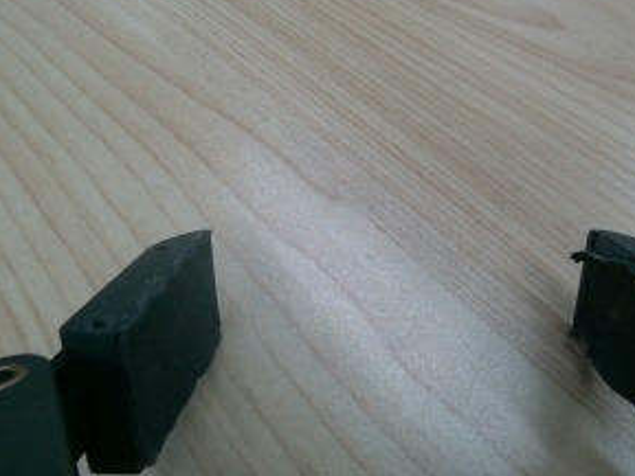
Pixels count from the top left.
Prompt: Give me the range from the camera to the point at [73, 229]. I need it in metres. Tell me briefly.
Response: About 0.120 m from the camera.

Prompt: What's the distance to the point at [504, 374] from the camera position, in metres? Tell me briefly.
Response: Approximately 0.095 m.

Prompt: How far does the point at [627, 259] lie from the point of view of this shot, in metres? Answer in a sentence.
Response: The depth is 0.072 m.

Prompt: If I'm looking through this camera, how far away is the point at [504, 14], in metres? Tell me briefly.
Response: Around 0.147 m.

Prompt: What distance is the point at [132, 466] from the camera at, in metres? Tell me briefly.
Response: Estimated at 0.066 m.

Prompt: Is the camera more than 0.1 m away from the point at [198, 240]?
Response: nope

